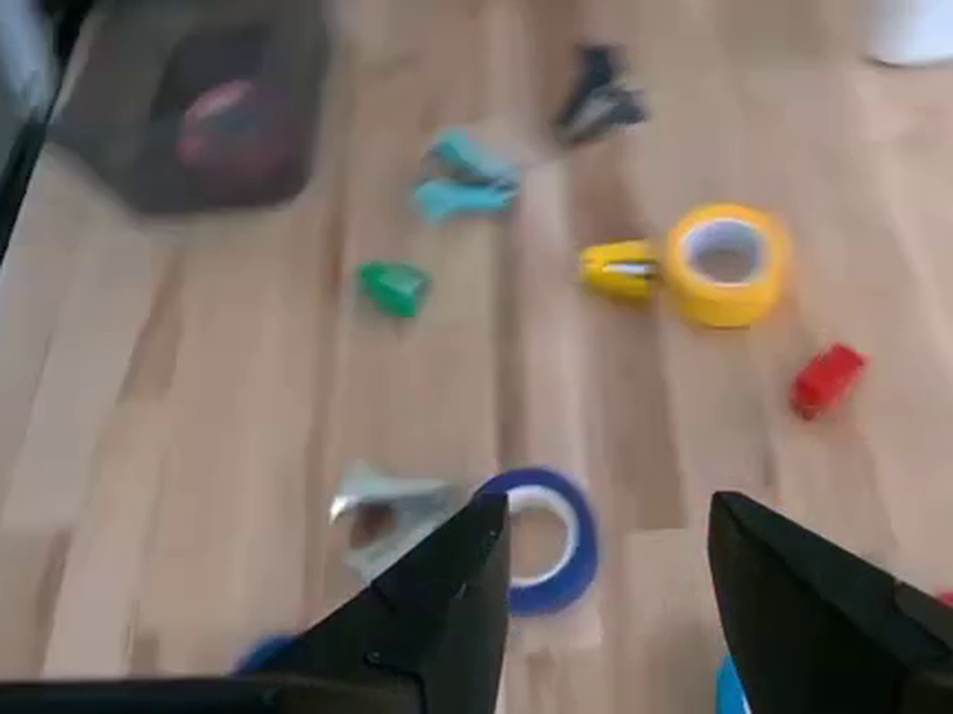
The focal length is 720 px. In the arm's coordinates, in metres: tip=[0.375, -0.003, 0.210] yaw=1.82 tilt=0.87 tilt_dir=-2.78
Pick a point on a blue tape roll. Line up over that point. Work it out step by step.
Blue tape roll: at (534, 488)
Going straight down, the gripper lands at: (644, 685)
Gap right in the image ≈ -0.043 m
Gap up in the image ≈ 0.079 m
Image right, in the arm's axes = (cos(yaw), sin(yaw)) = (cos(1.82), sin(1.82)) = (-0.247, 0.969)
Image up, in the arm's axes = (-sin(yaw), cos(yaw)) = (-0.969, -0.247)
Move = gap right · image right + gap up · image up = -0.043 · (-0.247, 0.969) + 0.079 · (-0.969, -0.247) = (-0.066, -0.061) m
New position = tip + move = (0.375, -0.003) + (-0.066, -0.061) = (0.309, -0.064) m
Length of the move = √((-0.066)² + (-0.061)²) = 0.090 m
Already lined up (within 0.02 m)? 0.090 ≥ 0.02, so no
